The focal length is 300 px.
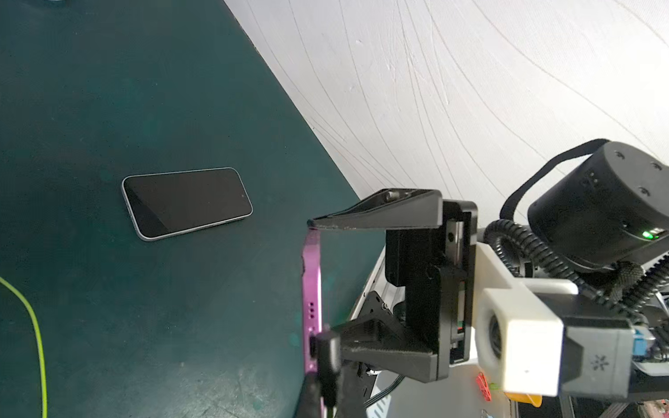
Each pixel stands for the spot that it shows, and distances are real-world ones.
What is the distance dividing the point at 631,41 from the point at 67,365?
0.736 metres

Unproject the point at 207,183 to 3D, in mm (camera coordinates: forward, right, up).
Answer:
(386, -167, 31)

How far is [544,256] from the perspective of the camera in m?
0.172

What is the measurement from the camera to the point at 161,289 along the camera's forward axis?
29.9cm

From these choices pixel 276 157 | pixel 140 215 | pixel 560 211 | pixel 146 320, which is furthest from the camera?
pixel 276 157

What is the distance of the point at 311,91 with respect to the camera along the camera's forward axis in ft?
2.099

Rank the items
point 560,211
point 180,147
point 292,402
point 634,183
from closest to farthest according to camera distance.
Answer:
1. point 634,183
2. point 560,211
3. point 292,402
4. point 180,147

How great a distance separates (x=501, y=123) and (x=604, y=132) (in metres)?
0.144

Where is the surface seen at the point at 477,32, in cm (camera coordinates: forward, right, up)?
(49.6, 22.6, 26.3)

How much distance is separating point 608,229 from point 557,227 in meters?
0.026

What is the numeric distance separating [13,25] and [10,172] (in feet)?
0.530

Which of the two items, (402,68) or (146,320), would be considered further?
(402,68)

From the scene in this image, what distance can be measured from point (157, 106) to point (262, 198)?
0.176 metres

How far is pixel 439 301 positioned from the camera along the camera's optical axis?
19.2cm

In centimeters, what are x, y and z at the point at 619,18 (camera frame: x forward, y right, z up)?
(43.1, 38.6, 24.1)

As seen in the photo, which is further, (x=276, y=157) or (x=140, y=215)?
(x=276, y=157)

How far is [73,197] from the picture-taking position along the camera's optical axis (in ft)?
0.907

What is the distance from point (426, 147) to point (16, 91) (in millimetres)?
583

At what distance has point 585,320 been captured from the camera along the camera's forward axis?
0.391 feet

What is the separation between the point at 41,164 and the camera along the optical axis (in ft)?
0.880

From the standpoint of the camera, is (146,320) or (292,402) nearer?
(146,320)

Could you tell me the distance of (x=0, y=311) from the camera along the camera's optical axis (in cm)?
21.3

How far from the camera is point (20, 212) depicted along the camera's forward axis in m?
0.245
